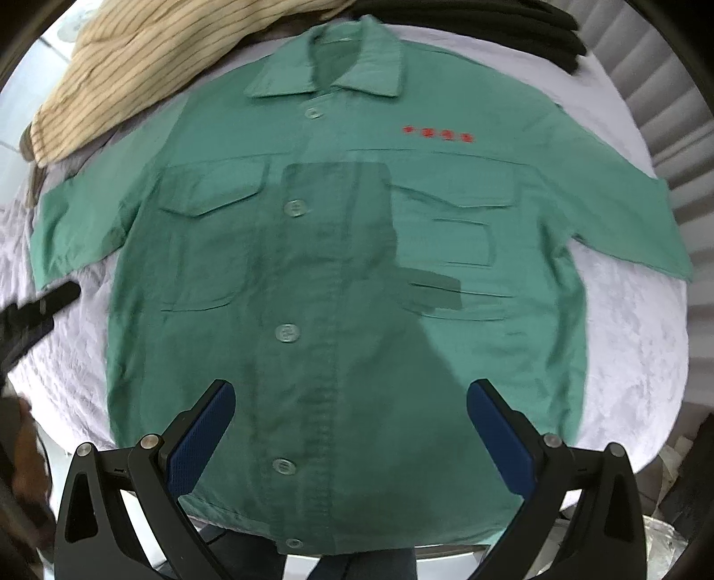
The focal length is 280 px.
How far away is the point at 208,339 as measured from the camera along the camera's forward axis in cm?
21.7

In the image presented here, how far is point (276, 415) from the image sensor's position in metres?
0.20

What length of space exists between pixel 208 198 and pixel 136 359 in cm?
18.6

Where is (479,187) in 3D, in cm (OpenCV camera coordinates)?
(12.1, -11.5, 23.1)

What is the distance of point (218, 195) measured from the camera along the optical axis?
0.24 meters

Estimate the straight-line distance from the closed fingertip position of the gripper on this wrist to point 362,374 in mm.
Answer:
81

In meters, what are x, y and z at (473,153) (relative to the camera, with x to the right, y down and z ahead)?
(0.122, -0.157, 0.233)

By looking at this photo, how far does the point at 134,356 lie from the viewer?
221 mm

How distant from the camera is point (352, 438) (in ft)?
0.65

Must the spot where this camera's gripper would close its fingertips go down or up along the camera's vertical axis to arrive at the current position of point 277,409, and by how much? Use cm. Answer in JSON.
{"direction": "down", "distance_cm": 4.4}

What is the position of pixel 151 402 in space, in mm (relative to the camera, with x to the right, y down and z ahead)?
(-210, 99, 215)

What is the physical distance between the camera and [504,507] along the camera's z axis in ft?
0.61

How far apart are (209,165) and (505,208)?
31.2 centimetres

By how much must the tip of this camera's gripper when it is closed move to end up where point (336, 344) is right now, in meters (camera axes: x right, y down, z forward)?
(-0.015, -0.007, 0.082)

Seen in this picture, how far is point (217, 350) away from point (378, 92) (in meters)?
0.31

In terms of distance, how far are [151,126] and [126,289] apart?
0.27 metres

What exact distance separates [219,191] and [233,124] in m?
0.10

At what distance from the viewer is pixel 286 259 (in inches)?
8.88

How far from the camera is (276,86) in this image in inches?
9.43

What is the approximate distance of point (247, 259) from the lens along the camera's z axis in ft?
0.75

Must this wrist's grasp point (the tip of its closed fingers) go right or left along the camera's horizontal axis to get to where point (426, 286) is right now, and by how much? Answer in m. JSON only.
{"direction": "right", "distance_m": 0.058}

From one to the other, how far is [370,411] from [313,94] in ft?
1.09
